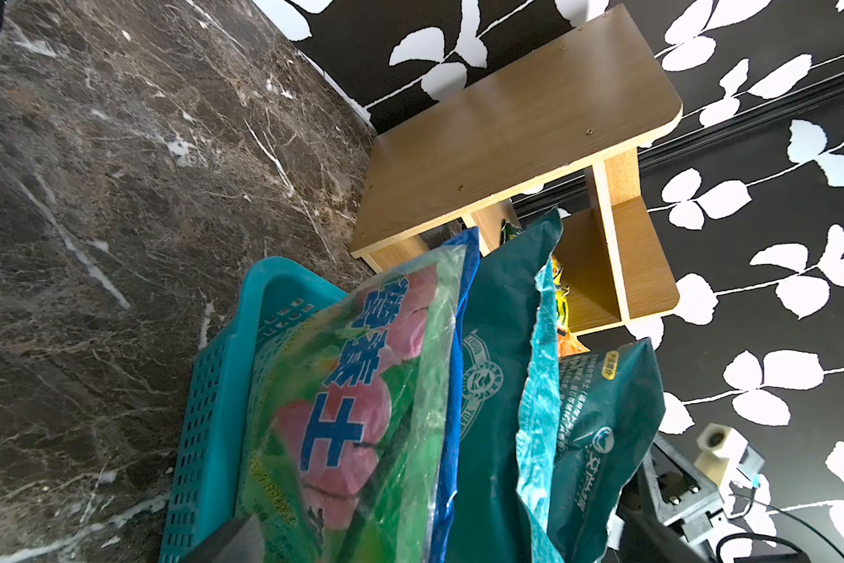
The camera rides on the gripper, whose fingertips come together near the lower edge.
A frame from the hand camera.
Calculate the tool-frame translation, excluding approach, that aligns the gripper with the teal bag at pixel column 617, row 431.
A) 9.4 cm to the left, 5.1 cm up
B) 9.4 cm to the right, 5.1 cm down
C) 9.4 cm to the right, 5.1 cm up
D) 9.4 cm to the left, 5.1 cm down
B
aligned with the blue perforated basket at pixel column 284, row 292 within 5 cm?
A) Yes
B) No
B
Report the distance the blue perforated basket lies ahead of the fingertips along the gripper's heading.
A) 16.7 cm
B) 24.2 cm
A
